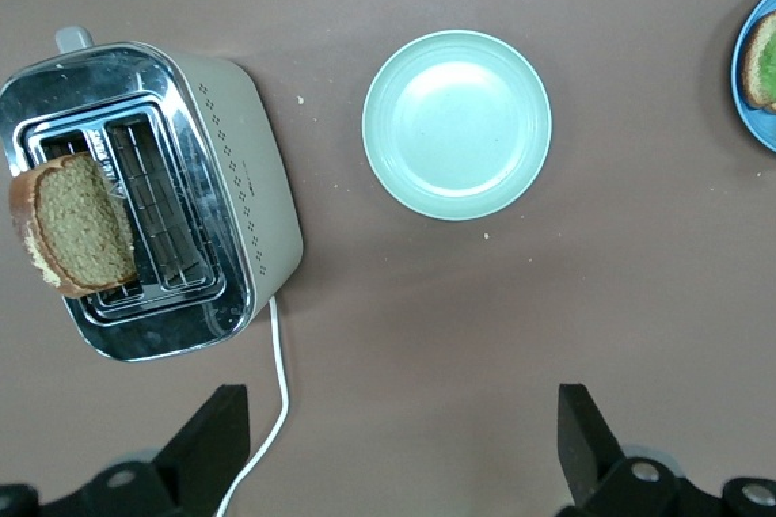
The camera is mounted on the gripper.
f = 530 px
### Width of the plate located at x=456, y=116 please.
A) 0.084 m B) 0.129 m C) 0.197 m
C

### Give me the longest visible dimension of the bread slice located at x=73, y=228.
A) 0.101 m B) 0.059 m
A

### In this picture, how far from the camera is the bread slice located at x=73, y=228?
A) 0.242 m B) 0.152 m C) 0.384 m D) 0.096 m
C

